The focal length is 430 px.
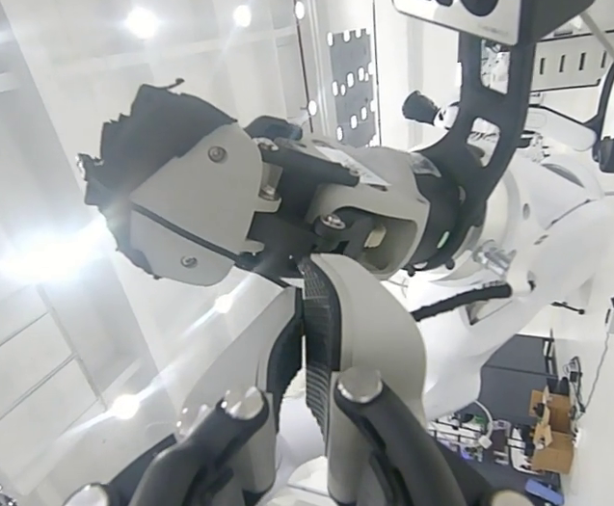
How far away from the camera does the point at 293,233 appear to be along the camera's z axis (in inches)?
5.82

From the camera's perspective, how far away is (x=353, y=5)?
26.992ft

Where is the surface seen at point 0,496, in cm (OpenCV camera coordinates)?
(-37.4, 30.0, 50.2)

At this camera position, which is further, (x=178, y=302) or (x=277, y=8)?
(x=277, y=8)

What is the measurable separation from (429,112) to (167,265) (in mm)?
3084

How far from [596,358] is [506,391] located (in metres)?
1.232

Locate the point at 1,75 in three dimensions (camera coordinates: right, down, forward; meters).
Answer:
(-3.054, -1.746, 4.392)

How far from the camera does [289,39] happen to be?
8436 millimetres

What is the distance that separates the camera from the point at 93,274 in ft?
17.642

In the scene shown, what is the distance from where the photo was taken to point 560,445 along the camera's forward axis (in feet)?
13.090

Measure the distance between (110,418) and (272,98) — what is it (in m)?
5.918

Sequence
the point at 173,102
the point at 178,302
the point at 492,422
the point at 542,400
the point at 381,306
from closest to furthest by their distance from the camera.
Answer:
the point at 381,306, the point at 173,102, the point at 542,400, the point at 492,422, the point at 178,302

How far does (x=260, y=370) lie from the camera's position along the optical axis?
0.092 metres

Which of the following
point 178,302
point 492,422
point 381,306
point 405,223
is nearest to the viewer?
point 381,306

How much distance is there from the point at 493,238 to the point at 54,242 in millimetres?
5633

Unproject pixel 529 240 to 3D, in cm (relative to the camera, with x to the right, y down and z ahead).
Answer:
(11.3, -0.5, 21.8)

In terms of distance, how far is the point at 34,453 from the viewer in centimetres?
477.4

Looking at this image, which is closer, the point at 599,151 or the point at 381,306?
the point at 381,306

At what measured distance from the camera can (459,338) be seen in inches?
12.78

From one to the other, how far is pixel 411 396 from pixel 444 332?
9.69 inches

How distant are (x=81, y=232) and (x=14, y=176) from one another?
865 mm

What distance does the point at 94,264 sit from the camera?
209.20 inches

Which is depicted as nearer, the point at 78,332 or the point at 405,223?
the point at 405,223
